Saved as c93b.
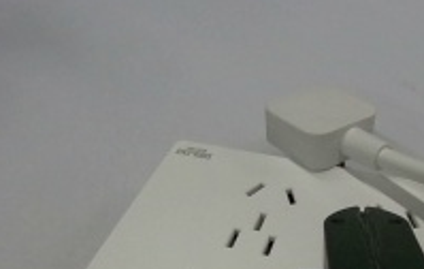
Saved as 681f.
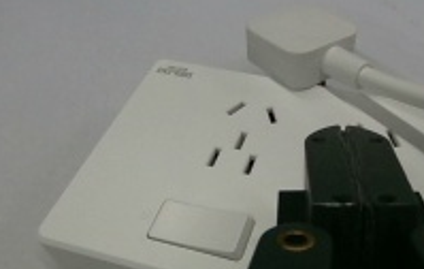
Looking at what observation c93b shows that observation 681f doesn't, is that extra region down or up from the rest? Up.
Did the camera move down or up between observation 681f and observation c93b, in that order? Up.
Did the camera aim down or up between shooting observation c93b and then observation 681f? Down.
